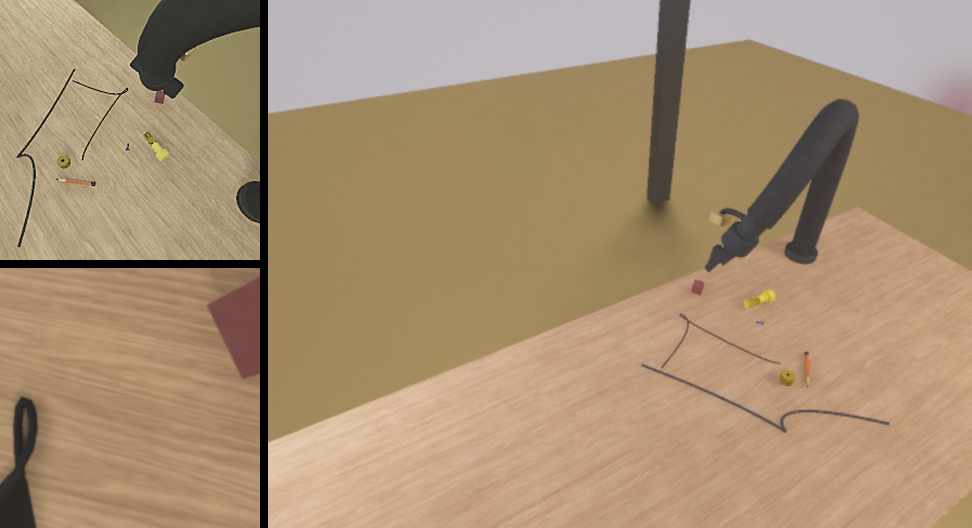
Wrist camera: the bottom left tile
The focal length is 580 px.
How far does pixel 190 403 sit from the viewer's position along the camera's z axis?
212 mm

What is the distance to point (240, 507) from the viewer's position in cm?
20.8

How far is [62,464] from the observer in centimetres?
23.4

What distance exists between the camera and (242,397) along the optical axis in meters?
0.204

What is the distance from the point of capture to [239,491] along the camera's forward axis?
208 millimetres
